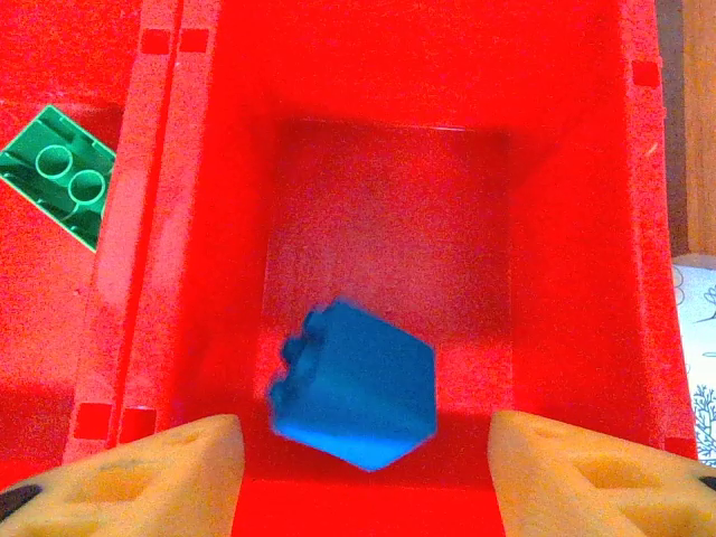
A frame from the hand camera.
[request] When listing objects in order starting from the image's left edge, does the green lego near x=56, y=162 come before or after the gripper? Return JSON.
[reply] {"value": "before"}
[request] Would tapping the green lego near x=56, y=162 from the right move it closer to the middle of the image? Return JSON.
[reply] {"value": "no"}
